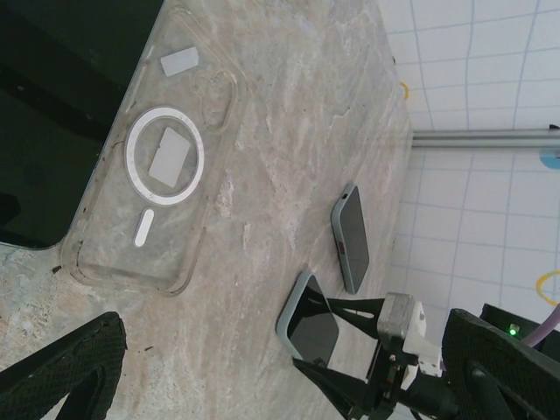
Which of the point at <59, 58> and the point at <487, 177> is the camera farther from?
The point at <487, 177>
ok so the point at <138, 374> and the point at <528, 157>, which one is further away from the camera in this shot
The point at <528, 157>
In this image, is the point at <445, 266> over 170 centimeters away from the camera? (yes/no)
No
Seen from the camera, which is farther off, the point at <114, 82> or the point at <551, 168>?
The point at <551, 168>
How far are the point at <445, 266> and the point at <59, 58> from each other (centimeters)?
73.6 centimeters
